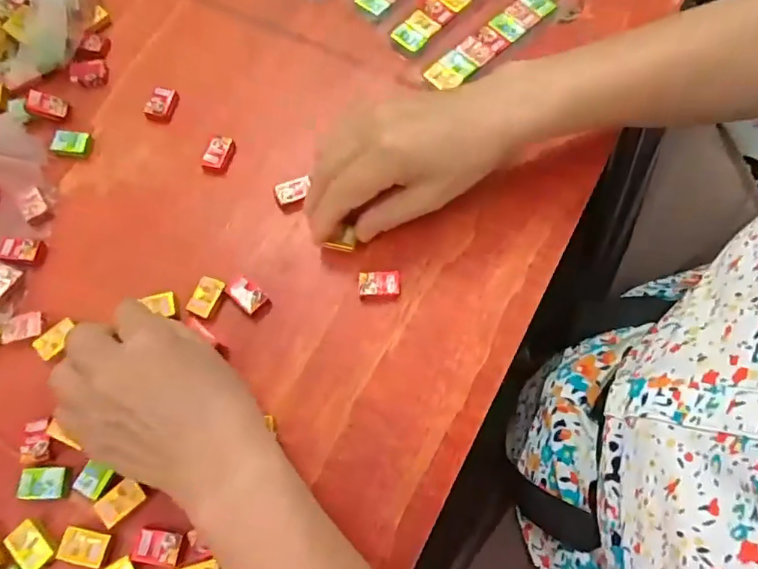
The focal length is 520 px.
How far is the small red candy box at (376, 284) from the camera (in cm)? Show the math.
Edge pixels: (358, 285), (400, 284)
Physical size ≈ 2.7 cm
Size in pixels = √((400 - 358)² + (285 - 284)²) = 42 px
Distance = focal length · physical size / size in pixels = 520 · 2.7 / 42 = 33.4 cm
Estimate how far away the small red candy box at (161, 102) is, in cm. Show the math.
Edge pixels: (167, 88), (153, 120)
Physical size ≈ 2.6 cm
Size in pixels = √((167 - 153)² + (120 - 88)²) = 35 px
Distance = focal length · physical size / size in pixels = 520 · 2.6 / 35 = 38.6 cm
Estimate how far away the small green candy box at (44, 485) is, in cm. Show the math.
Edge pixels: (17, 483), (67, 483)
Physical size ≈ 2.8 cm
Size in pixels = 67 - 17 = 50 px
Distance = focal length · physical size / size in pixels = 520 · 2.8 / 50 = 29.1 cm
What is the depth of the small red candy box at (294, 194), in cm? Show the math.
Edge pixels: (274, 196), (310, 184)
Physical size ≈ 2.6 cm
Size in pixels = √((310 - 274)² + (196 - 184)²) = 38 px
Distance = focal length · physical size / size in pixels = 520 · 2.6 / 38 = 35.6 cm
